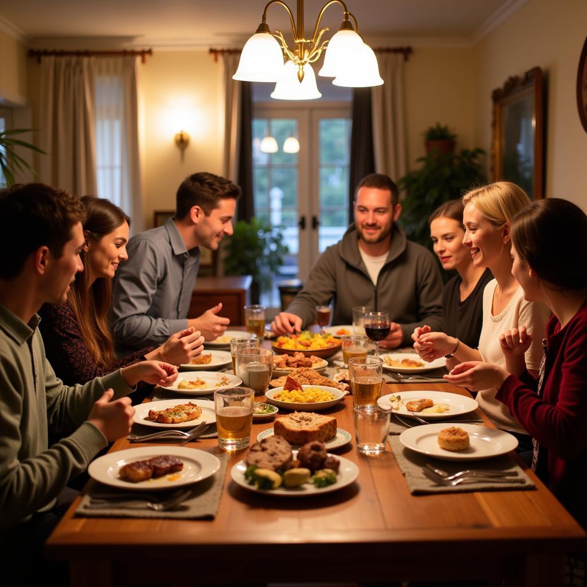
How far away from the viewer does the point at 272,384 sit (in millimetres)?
2047

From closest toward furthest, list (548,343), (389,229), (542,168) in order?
(548,343) → (389,229) → (542,168)

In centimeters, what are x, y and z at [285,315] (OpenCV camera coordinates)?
(-4, 10, 289)

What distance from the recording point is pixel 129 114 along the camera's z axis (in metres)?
6.55

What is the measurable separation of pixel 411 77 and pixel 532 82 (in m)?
2.00

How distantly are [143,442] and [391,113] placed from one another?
560 cm

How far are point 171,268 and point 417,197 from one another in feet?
11.1

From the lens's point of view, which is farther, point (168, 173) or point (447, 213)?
point (168, 173)

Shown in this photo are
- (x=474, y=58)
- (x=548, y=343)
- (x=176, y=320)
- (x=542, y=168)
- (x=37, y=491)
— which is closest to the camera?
(x=37, y=491)

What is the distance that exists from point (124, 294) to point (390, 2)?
3.71m

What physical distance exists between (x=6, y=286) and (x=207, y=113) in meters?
5.59

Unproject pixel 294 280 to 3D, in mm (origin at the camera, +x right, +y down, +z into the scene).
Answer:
(10, -144, 7207)

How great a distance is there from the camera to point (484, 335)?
2223mm

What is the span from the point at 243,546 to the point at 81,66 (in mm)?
6432

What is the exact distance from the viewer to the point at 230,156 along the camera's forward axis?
6.57m

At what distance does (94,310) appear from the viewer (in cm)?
234

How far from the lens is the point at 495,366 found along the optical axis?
1.61 metres

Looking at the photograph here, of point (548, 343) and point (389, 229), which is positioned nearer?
point (548, 343)

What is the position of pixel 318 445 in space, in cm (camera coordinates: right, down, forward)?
(5, 31, 134)

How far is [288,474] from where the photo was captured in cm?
125

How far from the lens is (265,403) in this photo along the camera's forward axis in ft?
5.97

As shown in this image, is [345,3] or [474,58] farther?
[474,58]

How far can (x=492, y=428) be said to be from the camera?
61.8 inches
